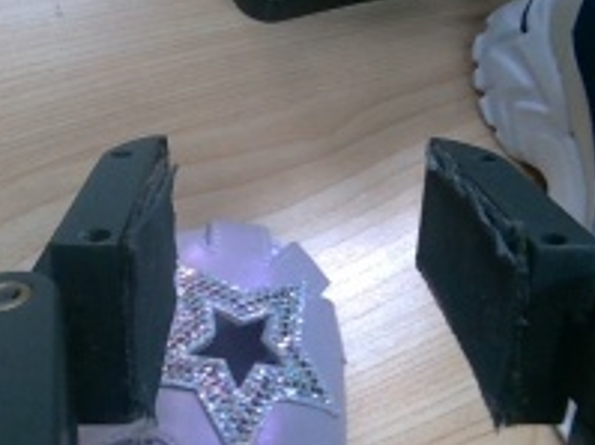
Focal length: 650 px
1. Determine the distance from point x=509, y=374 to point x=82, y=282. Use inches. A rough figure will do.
2 in
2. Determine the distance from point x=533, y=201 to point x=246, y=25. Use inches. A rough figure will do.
8 in
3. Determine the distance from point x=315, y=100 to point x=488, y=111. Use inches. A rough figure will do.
3 in
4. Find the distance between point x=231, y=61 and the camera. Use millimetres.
254 mm
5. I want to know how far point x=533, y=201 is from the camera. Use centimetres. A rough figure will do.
9 cm
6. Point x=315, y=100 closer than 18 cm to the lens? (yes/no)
No
